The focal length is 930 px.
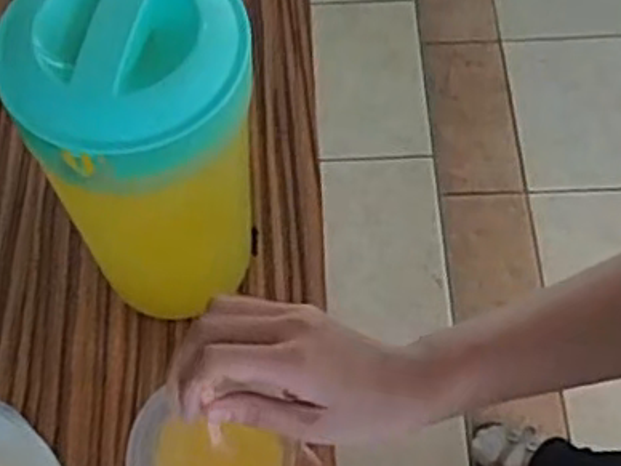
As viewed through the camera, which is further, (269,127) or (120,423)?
(269,127)

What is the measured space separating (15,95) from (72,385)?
25.5 cm

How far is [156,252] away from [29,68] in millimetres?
171

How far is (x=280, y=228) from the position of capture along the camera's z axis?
656mm

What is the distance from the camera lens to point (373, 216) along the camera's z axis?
1.304 metres

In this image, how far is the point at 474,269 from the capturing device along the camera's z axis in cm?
135.8

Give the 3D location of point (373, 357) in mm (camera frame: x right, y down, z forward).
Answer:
(30, 59, 447)

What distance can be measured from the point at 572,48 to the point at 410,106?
325mm

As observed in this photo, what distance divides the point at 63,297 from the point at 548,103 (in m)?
1.073

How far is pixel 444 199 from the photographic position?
141.4 cm

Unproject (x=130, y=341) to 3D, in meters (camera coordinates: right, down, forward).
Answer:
(-0.121, 0.073, 0.618)

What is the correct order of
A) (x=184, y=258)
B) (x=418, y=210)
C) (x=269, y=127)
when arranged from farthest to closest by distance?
1. (x=418, y=210)
2. (x=269, y=127)
3. (x=184, y=258)

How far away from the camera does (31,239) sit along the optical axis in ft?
2.094

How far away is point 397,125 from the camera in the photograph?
1.384 meters

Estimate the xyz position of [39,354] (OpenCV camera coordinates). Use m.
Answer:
(-0.181, 0.081, 0.610)

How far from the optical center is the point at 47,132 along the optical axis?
407 mm

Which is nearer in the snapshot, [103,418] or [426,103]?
[103,418]

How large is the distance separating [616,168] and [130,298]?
1045 millimetres

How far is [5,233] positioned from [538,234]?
0.970 meters

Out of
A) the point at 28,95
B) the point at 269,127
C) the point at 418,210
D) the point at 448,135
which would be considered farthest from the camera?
the point at 448,135

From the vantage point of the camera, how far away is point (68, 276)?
62.9 cm

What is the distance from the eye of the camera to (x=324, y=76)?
1.383m

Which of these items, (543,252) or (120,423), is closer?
(120,423)
